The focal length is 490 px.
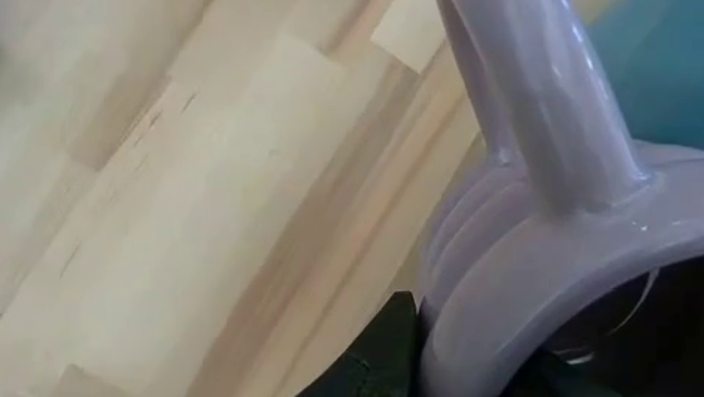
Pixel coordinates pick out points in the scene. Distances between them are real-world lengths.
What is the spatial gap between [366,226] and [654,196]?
260 millimetres

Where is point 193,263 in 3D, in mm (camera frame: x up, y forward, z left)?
(-41, 308, 99)

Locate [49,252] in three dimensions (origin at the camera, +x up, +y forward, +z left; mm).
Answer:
(-33, 298, 179)

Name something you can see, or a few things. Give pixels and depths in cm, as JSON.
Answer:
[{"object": "handle", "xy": [527, 90], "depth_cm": 6.7}]

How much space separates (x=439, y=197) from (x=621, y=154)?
0.855ft

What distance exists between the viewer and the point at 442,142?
33.4cm

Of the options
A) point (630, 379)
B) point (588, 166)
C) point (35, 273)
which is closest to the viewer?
point (588, 166)

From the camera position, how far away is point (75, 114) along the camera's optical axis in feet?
0.995

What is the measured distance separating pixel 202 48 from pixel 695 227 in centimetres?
30.6

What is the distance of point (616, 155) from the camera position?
67 mm

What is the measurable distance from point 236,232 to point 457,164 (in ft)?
0.508

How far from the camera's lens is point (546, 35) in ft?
0.214

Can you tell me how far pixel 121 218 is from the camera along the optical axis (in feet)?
0.997

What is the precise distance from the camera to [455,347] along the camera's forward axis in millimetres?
72

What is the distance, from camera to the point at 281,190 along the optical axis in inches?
12.50

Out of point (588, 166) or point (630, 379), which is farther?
point (630, 379)

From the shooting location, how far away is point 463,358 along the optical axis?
0.070m

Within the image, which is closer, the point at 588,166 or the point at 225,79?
the point at 588,166
